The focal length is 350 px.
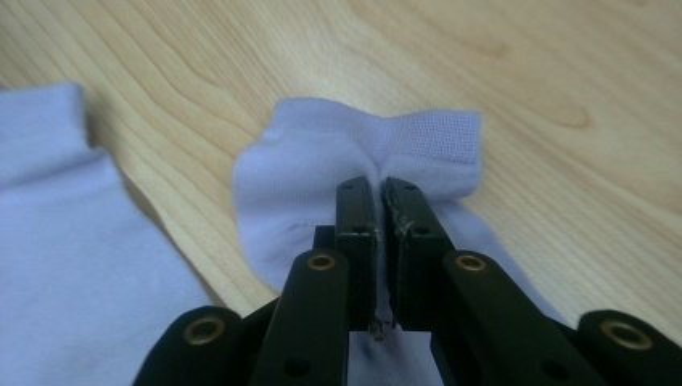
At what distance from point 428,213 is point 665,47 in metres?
0.142

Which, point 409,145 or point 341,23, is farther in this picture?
point 341,23

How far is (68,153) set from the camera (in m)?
0.115

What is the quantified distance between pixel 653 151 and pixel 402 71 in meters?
0.099

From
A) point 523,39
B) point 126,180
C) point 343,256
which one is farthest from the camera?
point 523,39

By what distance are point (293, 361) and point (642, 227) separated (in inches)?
5.33

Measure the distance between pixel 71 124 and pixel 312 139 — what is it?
83 mm

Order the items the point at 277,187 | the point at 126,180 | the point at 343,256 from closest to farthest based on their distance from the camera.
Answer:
1. the point at 343,256
2. the point at 277,187
3. the point at 126,180

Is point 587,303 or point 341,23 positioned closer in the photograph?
point 587,303

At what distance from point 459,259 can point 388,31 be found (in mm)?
107

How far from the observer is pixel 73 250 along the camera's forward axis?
0.375 ft

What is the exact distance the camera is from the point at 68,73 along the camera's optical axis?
0.136 meters

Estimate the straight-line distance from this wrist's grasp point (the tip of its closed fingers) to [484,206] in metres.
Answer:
0.041

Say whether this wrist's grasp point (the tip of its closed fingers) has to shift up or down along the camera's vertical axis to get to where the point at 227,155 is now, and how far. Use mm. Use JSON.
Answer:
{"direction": "up", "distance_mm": 20}

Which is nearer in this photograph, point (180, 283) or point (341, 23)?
point (180, 283)

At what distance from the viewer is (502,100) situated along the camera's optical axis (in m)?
0.135

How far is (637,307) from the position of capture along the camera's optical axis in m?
0.115

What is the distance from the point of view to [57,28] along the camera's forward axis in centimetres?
14.1

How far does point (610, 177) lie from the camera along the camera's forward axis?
12.7cm

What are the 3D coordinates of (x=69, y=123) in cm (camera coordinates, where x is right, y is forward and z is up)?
(-9.0, 11.5, 2.3)

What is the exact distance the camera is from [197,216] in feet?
0.399

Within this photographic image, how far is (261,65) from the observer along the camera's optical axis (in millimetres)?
138

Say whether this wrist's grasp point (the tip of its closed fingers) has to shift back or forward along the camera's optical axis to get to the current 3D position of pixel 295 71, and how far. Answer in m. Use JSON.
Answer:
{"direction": "forward", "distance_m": 0.025}

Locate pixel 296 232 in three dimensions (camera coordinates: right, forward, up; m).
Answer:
(-0.012, 0.099, -0.011)

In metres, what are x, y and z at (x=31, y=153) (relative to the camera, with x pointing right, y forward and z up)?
(-0.103, 0.116, 0.013)

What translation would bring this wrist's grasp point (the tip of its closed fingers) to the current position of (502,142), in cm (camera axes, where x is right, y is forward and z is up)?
(5.2, 1.8, 2.5)

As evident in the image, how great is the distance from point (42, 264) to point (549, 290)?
0.168 m
